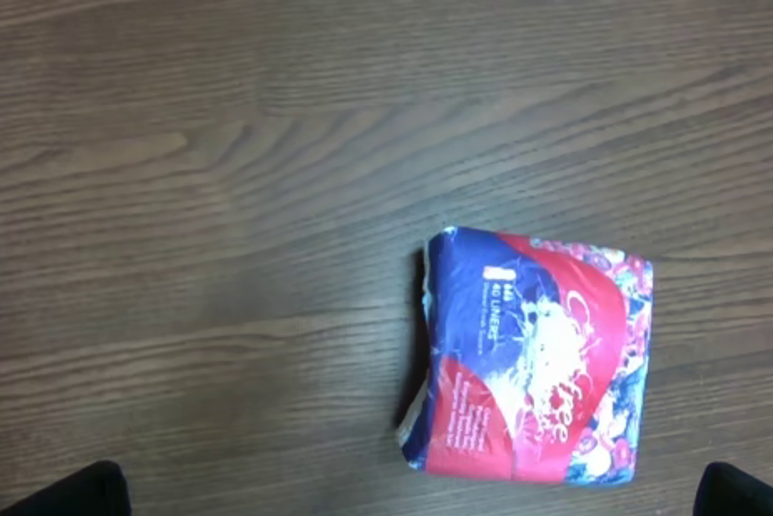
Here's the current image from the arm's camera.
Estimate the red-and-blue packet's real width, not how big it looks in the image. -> 0.118 meters.
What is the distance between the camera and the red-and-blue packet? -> 0.280 meters.
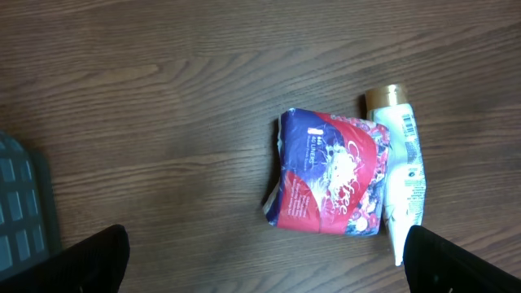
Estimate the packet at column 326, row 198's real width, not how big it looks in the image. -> 0.116 meters.
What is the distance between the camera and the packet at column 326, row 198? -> 0.279 meters.
